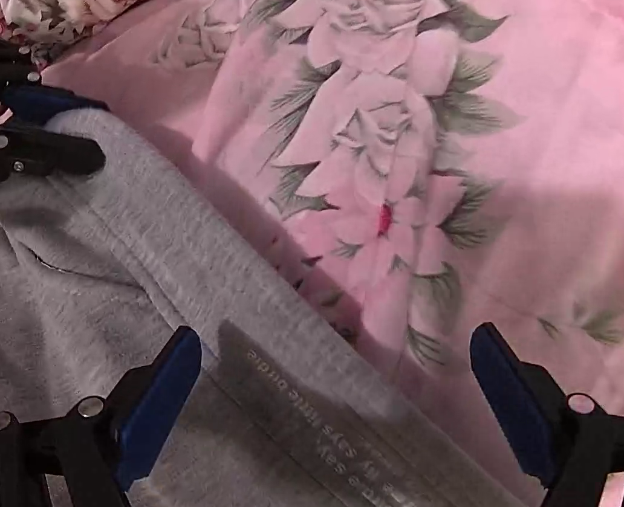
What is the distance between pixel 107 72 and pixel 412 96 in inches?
7.11

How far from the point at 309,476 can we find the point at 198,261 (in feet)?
0.272

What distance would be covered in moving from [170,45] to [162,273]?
137 mm

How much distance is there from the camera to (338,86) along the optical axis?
0.504 ft

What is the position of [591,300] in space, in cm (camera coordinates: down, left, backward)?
(2.1, -10.9, -11.6)

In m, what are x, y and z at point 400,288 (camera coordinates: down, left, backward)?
(0.013, -0.032, -0.133)

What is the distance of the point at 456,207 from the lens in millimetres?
134

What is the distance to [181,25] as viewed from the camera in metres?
0.180

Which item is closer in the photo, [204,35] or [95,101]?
[95,101]

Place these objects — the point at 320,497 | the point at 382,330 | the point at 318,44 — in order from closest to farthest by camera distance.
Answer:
the point at 320,497 < the point at 382,330 < the point at 318,44

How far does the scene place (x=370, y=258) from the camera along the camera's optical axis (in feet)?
0.451

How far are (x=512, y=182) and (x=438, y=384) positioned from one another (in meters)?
0.084

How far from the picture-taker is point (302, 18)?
16.3cm

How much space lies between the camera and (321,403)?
4.36 inches

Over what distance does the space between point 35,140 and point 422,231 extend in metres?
0.159

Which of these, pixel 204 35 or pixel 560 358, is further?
pixel 204 35

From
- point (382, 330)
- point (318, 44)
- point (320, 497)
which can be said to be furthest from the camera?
point (318, 44)

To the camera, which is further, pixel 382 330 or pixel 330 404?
pixel 382 330

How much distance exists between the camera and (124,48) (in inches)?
7.35

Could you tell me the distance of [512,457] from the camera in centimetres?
11.2

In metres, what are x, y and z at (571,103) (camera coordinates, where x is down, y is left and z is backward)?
(-0.067, -0.118, -0.130)

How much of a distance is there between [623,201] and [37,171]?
0.814 ft

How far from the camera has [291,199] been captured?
0.148m
